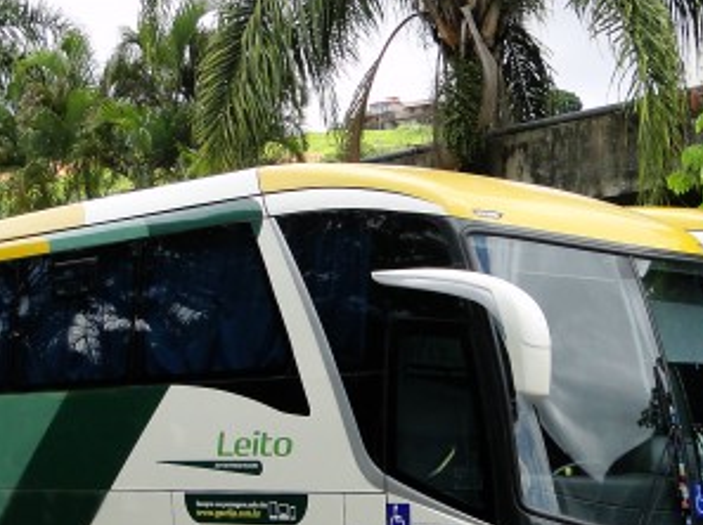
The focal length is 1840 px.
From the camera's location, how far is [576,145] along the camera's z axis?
19.1 meters

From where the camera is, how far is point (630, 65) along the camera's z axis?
16.9 meters

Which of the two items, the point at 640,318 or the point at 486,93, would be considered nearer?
the point at 640,318

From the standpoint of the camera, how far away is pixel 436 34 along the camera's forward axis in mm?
19597

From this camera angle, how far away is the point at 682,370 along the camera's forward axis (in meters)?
10.2

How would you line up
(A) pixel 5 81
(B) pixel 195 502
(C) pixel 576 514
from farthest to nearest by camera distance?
(A) pixel 5 81 → (B) pixel 195 502 → (C) pixel 576 514

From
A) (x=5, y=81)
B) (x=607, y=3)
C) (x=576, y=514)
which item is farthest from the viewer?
(x=5, y=81)

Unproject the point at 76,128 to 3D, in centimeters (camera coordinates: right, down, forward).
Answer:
(-434, -211, 2912)

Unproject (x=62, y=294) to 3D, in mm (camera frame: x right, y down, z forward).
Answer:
(-2023, 224, 12875)

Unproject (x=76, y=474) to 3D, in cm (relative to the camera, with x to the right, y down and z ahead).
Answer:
(-189, 146, 1260)

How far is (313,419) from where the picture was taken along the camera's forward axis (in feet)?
34.8

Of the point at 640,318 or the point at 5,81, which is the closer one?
the point at 640,318

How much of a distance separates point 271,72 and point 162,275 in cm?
643

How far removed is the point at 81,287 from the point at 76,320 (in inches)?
9.1

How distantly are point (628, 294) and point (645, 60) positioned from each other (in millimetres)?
6817

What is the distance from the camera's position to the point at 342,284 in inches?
415

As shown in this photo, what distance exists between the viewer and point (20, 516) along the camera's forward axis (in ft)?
43.1

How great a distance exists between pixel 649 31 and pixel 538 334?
27.8 feet

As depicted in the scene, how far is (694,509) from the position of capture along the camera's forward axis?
9828 millimetres

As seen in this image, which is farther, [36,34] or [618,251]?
[36,34]

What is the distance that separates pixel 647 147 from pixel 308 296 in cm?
665

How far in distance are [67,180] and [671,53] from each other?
49.8 feet

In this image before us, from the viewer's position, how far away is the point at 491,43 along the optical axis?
19466 millimetres
